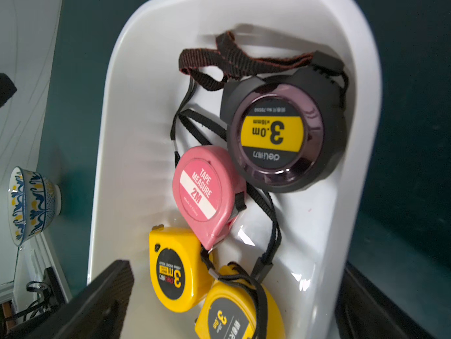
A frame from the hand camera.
Give the lateral move that would center the gripper on the pink tape measure at (x=208, y=183). In mm, please. Return JSON. Count left as positive.
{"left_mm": 14}
How far ahead, along the approach direction, is the pink tape measure at (x=208, y=183) from the gripper fingers? In mm, please. Return JSON.
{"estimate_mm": 62}
